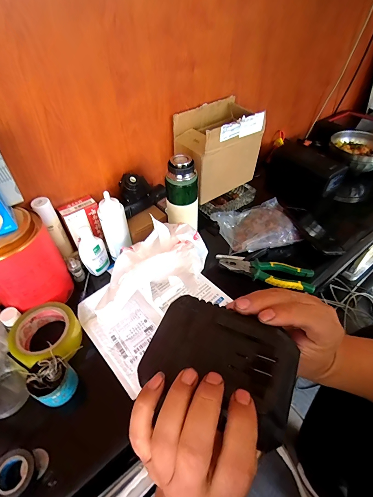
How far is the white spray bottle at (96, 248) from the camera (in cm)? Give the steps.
Edges: (83, 226), (100, 275)
True span ≈ 10.5 cm
Apparent span = √((100 - 83)² + (275 - 226)²) = 52 px
Focal length ≈ 270 px
Distance = focal length · true span / apparent span = 270 · 10.5 / 52 = 54.5 cm
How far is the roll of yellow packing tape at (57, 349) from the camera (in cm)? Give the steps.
Edges: (8, 335), (82, 335)
True span ≈ 12.6 cm
Apparent span = 82 - 8 = 74 px
Distance = focal length · true span / apparent span = 270 · 12.6 / 74 = 46.0 cm
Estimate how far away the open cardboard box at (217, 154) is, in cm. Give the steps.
Edges: (206, 103), (205, 203)
True span ≈ 24.8 cm
Apparent span = √((206 - 205)² + (203 - 103)²) = 100 px
Distance = focal length · true span / apparent span = 270 · 24.8 / 100 = 67.0 cm
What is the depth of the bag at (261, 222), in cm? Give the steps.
Edges: (211, 215), (300, 239)
True span ≈ 21.7 cm
Apparent span = √((300 - 211)² + (239 - 215)²) = 92 px
Distance = focal length · true span / apparent span = 270 · 21.7 / 92 = 63.7 cm
